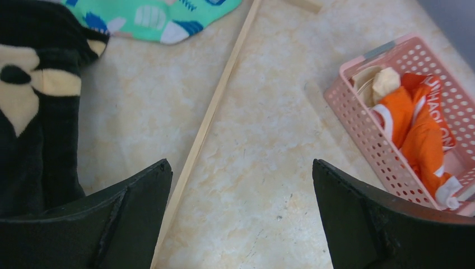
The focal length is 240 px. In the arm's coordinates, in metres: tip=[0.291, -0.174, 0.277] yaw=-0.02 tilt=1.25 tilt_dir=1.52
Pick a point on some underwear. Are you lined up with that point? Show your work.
Underwear: pixel (417, 134)
Where the gripper would land if lowered vertically: (222, 205)
Error right in the picture ≈ 0.316 m
Error up in the picture ≈ 0.111 m
Picture right, in the arm's axes = (cos(yaw), sin(yaw)) = (cos(-0.02), sin(-0.02)) = (1.000, -0.020)
Picture up, in the arm's axes = (-sin(yaw), cos(yaw)) = (0.020, 1.000)
Move = error right × picture right + error up × picture up = 0.316 × (1.000, -0.020) + 0.111 × (0.020, 1.000) = (0.318, 0.105) m
Goal = tip + move = (0.291, -0.174) + (0.318, 0.105) = (0.609, -0.069) m
Distance to move = √(0.318² + 0.105²) = 0.335 m
Lined up (within 0.02 m)? 0.335 ≥ 0.02, so no
